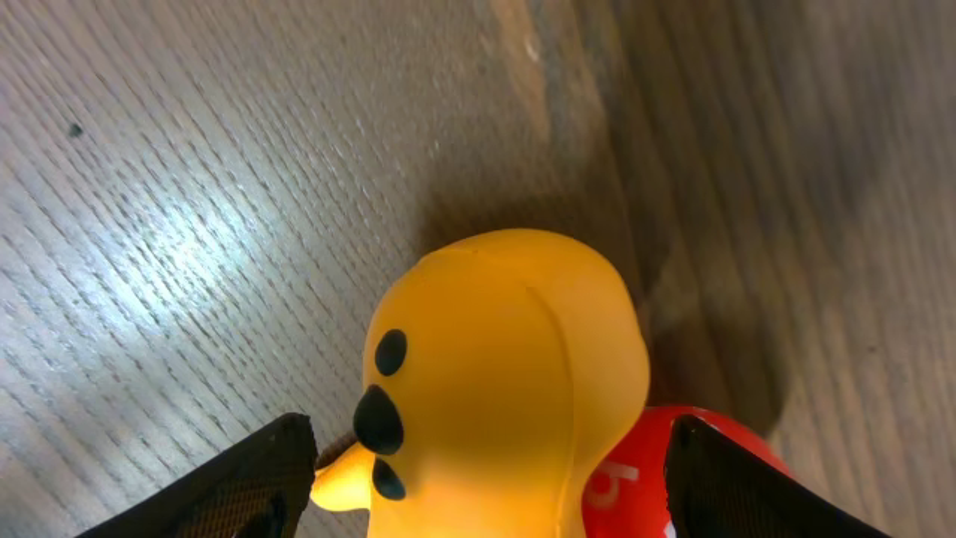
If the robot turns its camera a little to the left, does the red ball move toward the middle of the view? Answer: no
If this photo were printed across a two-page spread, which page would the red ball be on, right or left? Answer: right
